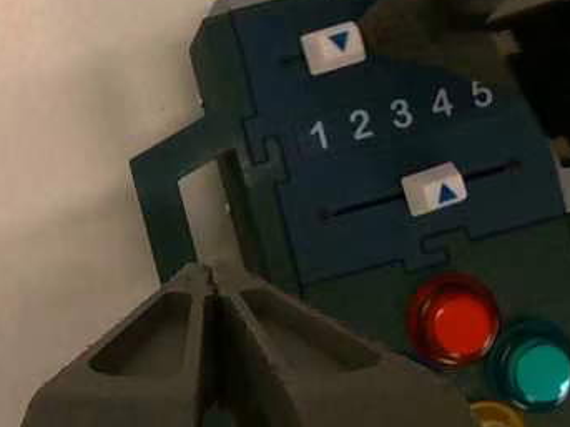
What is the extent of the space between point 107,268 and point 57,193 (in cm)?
4.2

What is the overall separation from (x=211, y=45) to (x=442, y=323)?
12.4cm

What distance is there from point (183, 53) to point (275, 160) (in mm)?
103

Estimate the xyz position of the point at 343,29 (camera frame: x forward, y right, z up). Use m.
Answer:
(0.249, 0.019, 0.063)

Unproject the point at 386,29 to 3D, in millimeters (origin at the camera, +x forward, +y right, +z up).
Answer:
(239, 32, 60)

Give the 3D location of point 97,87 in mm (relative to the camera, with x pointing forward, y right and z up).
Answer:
(322, -87, 58)

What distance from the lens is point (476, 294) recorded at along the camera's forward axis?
266 mm

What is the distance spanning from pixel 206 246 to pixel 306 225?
8.7 cm

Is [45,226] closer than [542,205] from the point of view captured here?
No

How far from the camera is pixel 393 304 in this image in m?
0.267

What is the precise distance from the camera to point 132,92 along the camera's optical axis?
1.066 ft

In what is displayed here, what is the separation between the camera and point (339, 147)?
0.257 metres

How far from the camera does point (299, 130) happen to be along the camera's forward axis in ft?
0.833

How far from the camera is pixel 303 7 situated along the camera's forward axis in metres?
0.250

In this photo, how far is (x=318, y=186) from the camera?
257mm

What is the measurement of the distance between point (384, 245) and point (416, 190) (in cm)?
2.4

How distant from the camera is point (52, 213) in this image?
1.059 ft

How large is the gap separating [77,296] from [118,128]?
81 mm

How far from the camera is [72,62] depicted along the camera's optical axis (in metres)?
0.318

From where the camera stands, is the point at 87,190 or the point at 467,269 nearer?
the point at 467,269

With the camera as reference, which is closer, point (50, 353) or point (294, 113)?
point (294, 113)
